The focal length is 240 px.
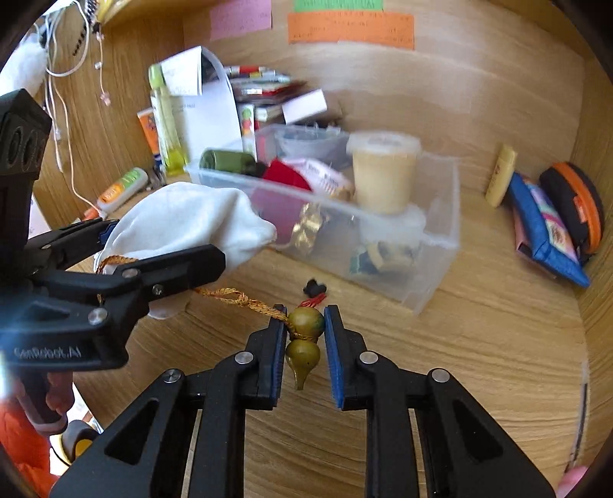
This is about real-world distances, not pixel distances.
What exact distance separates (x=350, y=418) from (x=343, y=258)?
4.61 inches

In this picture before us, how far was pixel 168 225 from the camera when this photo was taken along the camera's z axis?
4.17 inches

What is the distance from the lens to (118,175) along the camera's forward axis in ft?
1.110

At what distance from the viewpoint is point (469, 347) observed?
14.5 cm

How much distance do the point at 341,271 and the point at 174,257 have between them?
5.41 inches

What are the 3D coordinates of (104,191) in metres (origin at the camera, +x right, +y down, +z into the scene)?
(-0.375, -0.121, 0.320)

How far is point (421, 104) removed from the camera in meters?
0.279

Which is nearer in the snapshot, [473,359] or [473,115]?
[473,359]

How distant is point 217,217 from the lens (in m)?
0.110

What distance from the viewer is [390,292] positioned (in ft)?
0.582

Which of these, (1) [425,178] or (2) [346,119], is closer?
(1) [425,178]

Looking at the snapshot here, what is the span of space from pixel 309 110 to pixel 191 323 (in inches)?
12.28

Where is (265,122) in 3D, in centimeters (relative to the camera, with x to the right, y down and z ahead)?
(-5.5, -19.7, 31.2)

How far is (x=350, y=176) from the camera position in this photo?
30.5 centimetres

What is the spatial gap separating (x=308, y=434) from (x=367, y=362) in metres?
0.087

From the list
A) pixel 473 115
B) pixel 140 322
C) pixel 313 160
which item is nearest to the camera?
pixel 140 322

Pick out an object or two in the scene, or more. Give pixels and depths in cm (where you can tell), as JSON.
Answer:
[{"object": "blue pouch", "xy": [544, 230]}, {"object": "orange-black case", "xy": [575, 203]}, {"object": "box", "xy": [441, 245], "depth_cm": 12.1}, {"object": "small olive gourd charm", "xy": [305, 326], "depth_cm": 10.6}]

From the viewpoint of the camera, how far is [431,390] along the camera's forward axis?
0.057 m
